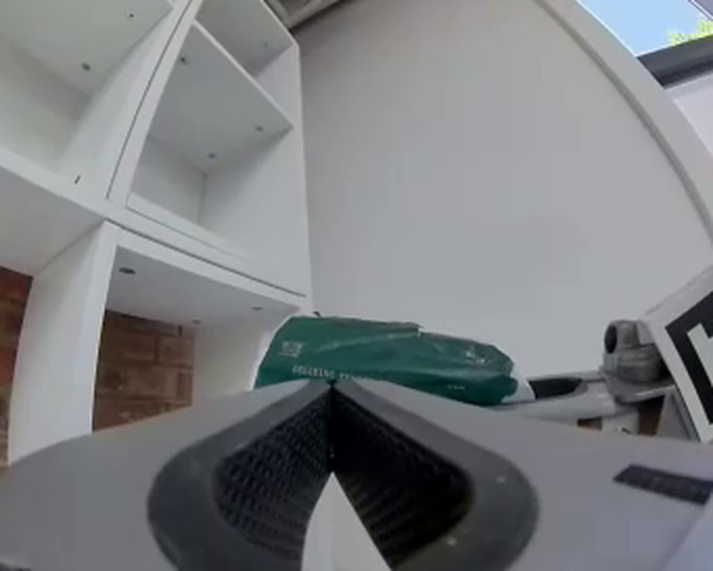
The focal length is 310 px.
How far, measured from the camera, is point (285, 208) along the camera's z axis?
504 millimetres

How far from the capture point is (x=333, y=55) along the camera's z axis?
3.820 feet

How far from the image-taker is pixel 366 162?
36.80 inches

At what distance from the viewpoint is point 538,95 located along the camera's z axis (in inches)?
28.98

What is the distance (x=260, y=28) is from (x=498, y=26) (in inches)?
33.25

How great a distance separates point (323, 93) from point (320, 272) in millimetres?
771

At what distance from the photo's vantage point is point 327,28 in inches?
49.33

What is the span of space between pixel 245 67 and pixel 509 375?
0.90 meters

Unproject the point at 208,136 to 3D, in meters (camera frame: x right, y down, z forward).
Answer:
(-0.297, -0.288, 0.538)

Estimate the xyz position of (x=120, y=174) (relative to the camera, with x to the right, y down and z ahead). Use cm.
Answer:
(-20.1, -8.7, 21.4)

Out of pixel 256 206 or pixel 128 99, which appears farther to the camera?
pixel 256 206

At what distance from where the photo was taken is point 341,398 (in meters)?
0.11

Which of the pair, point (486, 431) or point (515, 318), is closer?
point (486, 431)

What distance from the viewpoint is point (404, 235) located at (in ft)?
2.71

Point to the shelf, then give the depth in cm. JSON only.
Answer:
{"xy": [143, 111], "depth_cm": 23.7}

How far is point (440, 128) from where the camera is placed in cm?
85.0

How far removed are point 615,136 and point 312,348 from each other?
2.942 ft

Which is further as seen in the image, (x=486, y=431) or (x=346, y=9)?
(x=346, y=9)

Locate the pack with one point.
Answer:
(383, 358)
